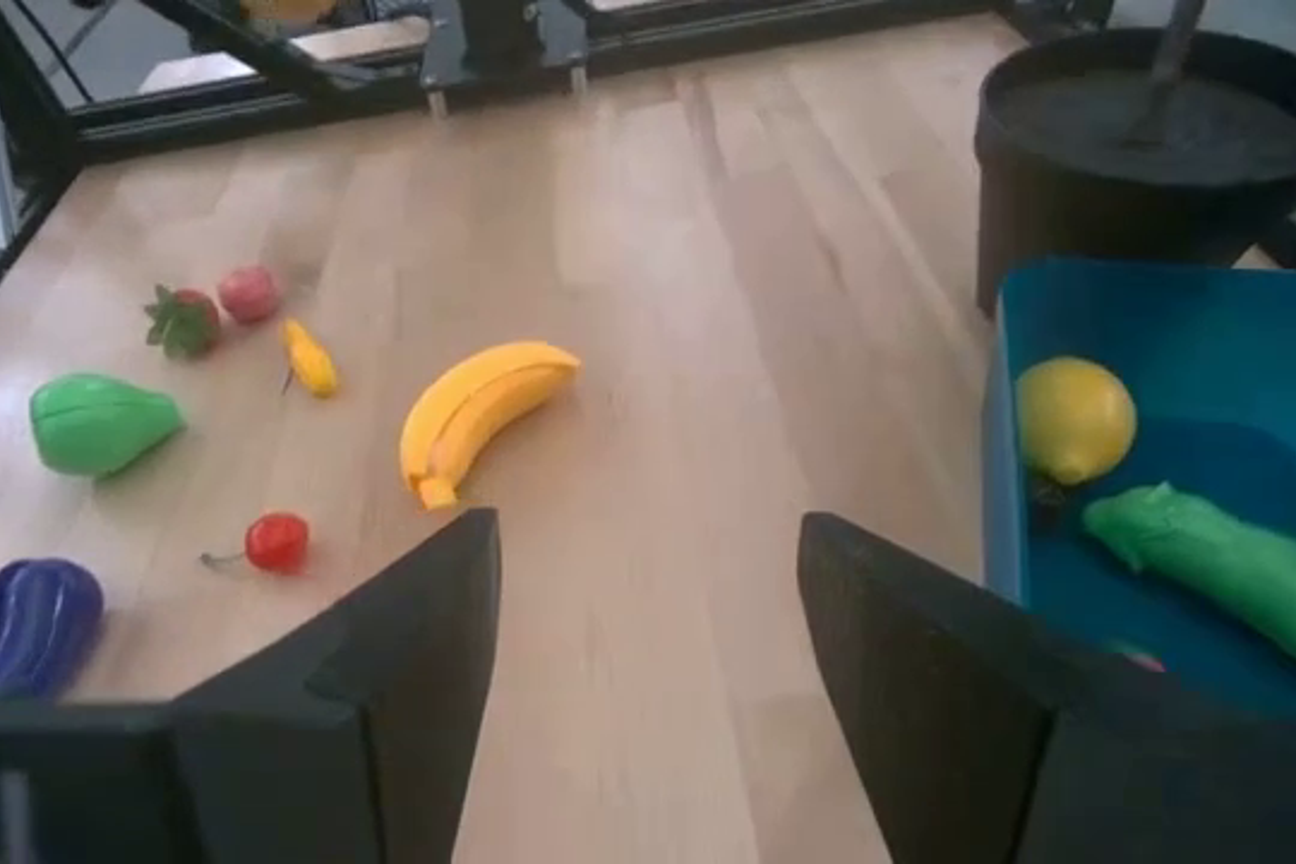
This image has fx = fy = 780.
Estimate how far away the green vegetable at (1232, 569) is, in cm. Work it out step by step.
True size: about 2.7 cm
Opposite edges: (1215, 603), (1256, 527)
Size in pixels = sqrt((1256 - 1215)^2 + (603 - 527)^2) = 86 px
Depth = focal length * true size / size in pixels = 780 * 2.7 / 86 = 24.5 cm
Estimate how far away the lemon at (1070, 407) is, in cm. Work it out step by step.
True size: about 4.6 cm
Opposite edges: (1055, 359), (1093, 481)
Size in pixels = sqrt((1093 - 1055)^2 + (481 - 359)^2) = 128 px
Depth = focal length * true size / size in pixels = 780 * 4.6 / 128 = 28.0 cm
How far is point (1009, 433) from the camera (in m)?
0.24
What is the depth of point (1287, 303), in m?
0.27
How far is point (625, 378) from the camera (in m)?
0.37
